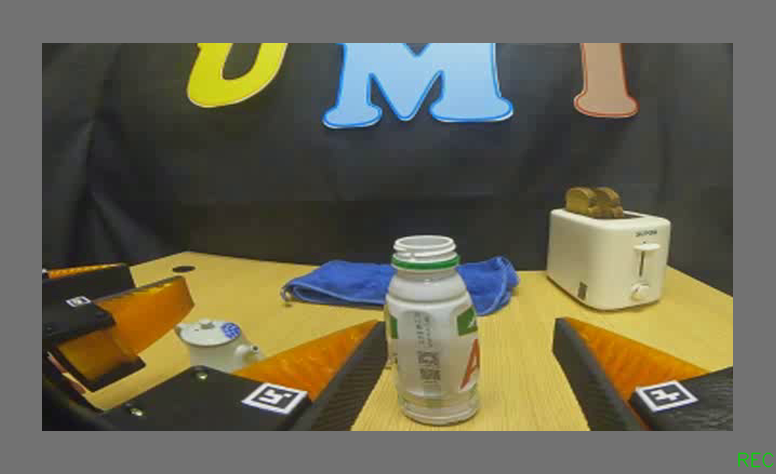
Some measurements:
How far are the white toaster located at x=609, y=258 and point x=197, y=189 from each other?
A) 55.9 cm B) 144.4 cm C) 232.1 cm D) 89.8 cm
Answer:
D) 89.8 cm
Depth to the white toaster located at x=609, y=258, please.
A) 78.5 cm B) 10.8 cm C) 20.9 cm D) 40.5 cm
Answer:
D) 40.5 cm
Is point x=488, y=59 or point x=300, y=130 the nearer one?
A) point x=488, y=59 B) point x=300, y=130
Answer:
A) point x=488, y=59
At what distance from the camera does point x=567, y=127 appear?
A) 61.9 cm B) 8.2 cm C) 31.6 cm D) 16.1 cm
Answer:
A) 61.9 cm
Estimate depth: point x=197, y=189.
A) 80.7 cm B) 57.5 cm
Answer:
A) 80.7 cm
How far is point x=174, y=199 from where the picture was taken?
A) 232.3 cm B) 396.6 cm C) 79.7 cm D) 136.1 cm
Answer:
C) 79.7 cm
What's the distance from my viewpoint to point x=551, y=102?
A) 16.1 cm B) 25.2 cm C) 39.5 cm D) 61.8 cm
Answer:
D) 61.8 cm
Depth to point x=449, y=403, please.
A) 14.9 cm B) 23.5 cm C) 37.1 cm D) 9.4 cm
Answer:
B) 23.5 cm
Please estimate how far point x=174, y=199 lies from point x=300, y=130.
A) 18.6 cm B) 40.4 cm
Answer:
B) 40.4 cm
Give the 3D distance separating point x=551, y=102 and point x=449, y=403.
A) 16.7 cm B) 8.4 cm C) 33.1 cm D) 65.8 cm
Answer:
D) 65.8 cm
